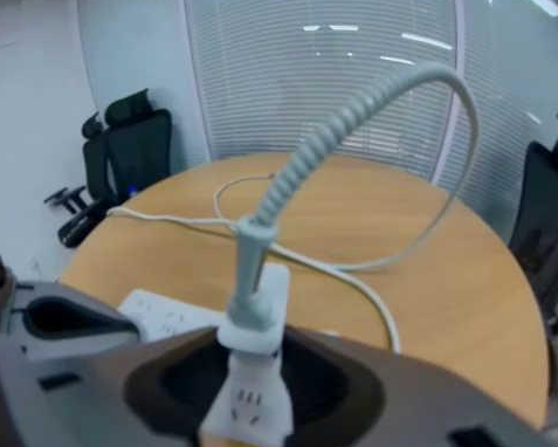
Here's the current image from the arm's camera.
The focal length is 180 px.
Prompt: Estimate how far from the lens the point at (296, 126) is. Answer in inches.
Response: 28.0 inches

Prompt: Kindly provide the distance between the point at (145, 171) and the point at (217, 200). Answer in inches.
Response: 32.4 inches

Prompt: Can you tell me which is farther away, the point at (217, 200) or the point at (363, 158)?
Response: the point at (363, 158)

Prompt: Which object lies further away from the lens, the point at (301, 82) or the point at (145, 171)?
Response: the point at (145, 171)

